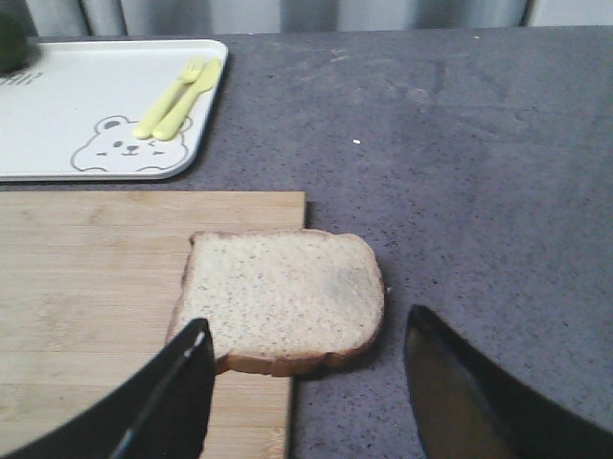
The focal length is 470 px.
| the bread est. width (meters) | 0.135 |
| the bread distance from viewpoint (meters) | 0.309 |
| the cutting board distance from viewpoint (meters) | 0.362 |
